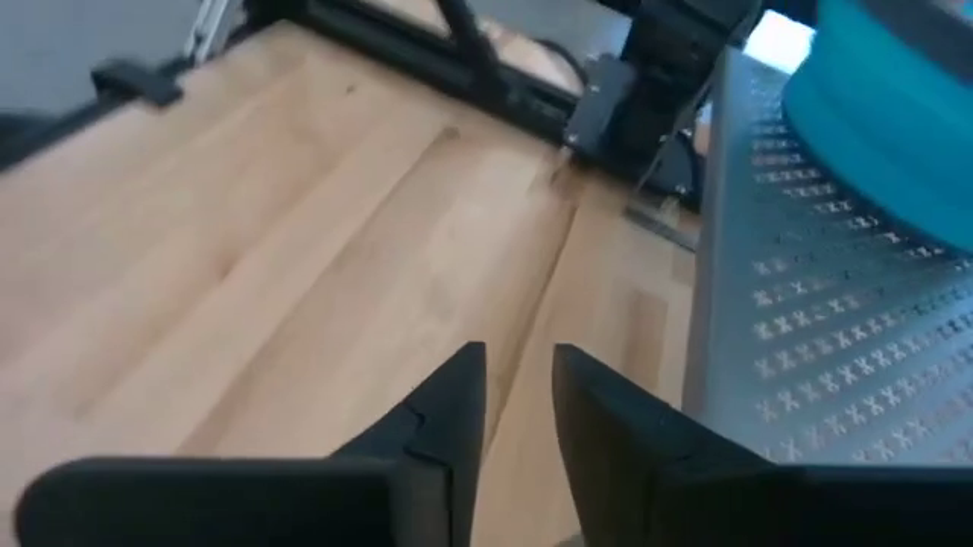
fingertip approach distance the perforated plate at (829,380): 4cm
claw alignment to the perforated plate at (829,380): 10cm to the right, 3cm down
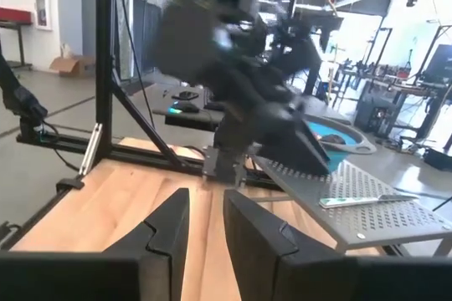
fingertip approach distance the perforated plate at (387,222): 25cm
claw alignment to the perforated plate at (387,222): 30cm to the right, 19cm down
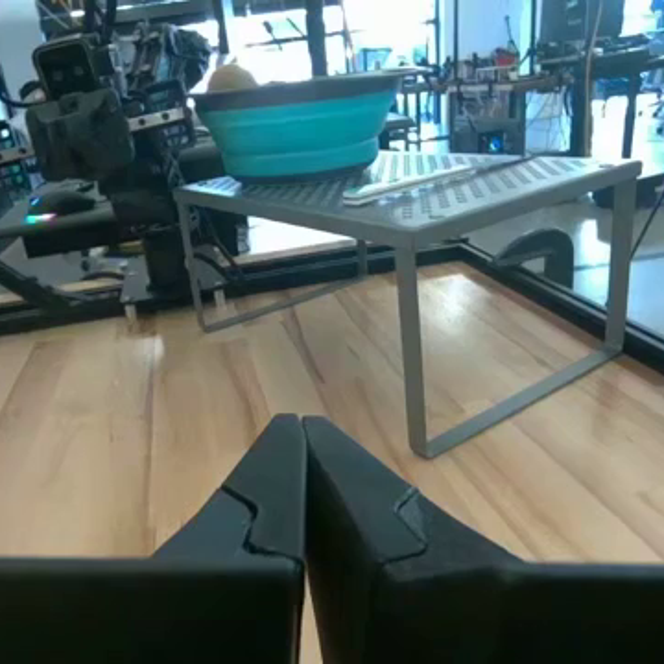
fingertip approach distance the perforated plate at (430,213): 27cm
